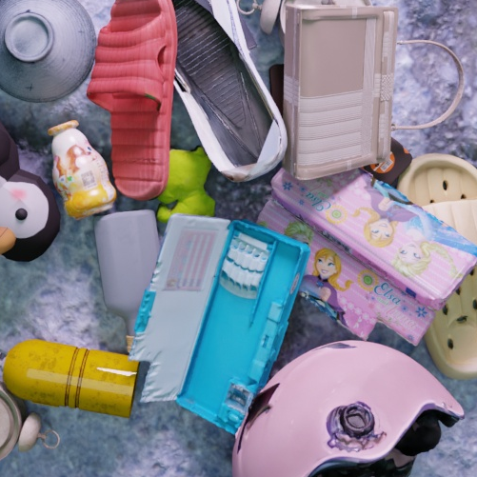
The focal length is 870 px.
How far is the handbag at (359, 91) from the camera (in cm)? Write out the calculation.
Edges: (282, 93), (463, 93)
True span ≈ 19.2 cm
Apparent span = 463 - 282 = 181 px
Distance from the camera = focal length * true span / apparent span = 870 * 19.2 / 181 = 92.3 cm
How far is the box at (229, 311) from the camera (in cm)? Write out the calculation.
Edges: (247, 221), (186, 409)
True span ≈ 22.0 cm
Apparent span = sqrt((247 - 186)^2 + (409 - 221)^2) = 198 px
Distance from the camera = focal length * true span / apparent span = 870 * 22.0 / 198 = 96.7 cm
